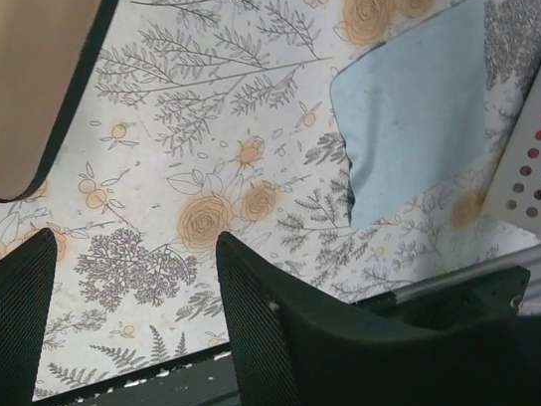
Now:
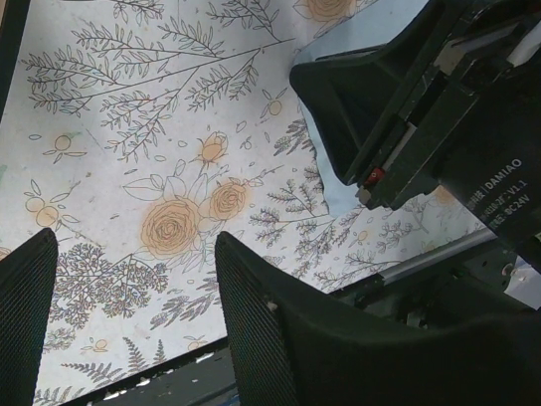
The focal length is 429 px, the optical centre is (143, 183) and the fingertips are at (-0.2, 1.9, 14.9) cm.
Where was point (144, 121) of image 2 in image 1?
[192, 119]
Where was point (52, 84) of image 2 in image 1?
[116, 76]
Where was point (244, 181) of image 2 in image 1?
[275, 186]
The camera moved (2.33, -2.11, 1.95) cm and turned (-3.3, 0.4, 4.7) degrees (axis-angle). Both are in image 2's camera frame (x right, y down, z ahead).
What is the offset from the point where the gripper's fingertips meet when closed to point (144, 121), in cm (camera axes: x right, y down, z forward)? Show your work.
Match in image 1: (192, 119)
Lens distortion: small
Without the rotation = (192, 119) rotated by (3.3, -0.4, -4.7) degrees = (183, 90)
Shift in x = 183 - 144 = 39 px
Pixels from centre = 183 - 143 = 40 px
Depth = (focal length * move right - pixels from centre * move ahead) / shift = (429 * 2.33 - 40 * 1.95) / 39 = (999.57 - 78) / 39 = 921.57 / 39 = 23.6 cm
Right of the camera = (x - centre x) * depth / focal length = (144 - 143) * 23.6 / 429 = 0.1 cm
Down from the camera = (y - centre y) * depth / focal length = (121 - 183) * 23.6 / 429 = -3.4 cm
Offset = (right, down, depth) - fingertips = (0.1, -3.4, 23.6) - (-0.2, 1.9, 14.9) = (0.3, -5.3, 8.7) cm
Would the fingertips close on that exact spot? no
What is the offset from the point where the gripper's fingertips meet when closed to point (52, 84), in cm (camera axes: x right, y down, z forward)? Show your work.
Match in image 1: (116, 76)
Lens distortion: small
Without the rotation = (116, 76) rotated by (3.3, -0.4, -4.7) degrees = (103, 52)
Shift in x = 103 - 52 = 51 px
Pixels from centre = 103 - 143 = -40 px
Depth = (focal length * move right - pixels from centre * move ahead) / shift = (429 * 2.33 - (-40) * 1.95) / 51 = (999.57 - (-78)) / 51 = 1077.57 / 51 = 21.1 cm
Right of the camera = (x - centre x) * depth / focal length = (52 - 143) * 21.1 / 429 = -4.5 cm
Down from the camera = (y - centre y) * depth / focal length = (84 - 183) * 21.1 / 429 = -4.9 cm
Offset = (right, down, depth) - fingertips = (-4.5, -4.9, 21.1) - (-0.2, 1.9, 14.9) = (-4.3, -6.8, 6.2) cm
Would the fingertips close on that exact spot? no
